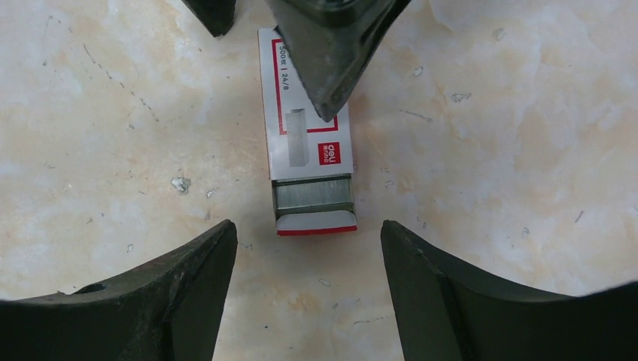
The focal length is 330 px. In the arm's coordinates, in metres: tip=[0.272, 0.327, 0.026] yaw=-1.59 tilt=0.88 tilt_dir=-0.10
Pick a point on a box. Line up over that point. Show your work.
Box: at (308, 142)
Where the gripper would land: (310, 226)
Gap right in the image ≈ -0.001 m
Gap up in the image ≈ 0.039 m
Image right, in the arm's axes = (cos(yaw), sin(yaw)) = (cos(-1.59), sin(-1.59)) = (-0.019, -1.000)
Image up, in the arm's axes = (-sin(yaw), cos(yaw)) = (1.000, -0.019)
Move = gap right × image right + gap up × image up = -0.001 × (-0.019, -1.000) + 0.039 × (1.000, -0.019) = (0.039, 0.000) m
Goal = tip + move = (0.272, 0.327) + (0.039, 0.000) = (0.311, 0.327) m
Distance to move = √(0.039² + 0.000²) = 0.039 m
Already lined up (within 0.02 m)? 0.039 ≥ 0.02, so no
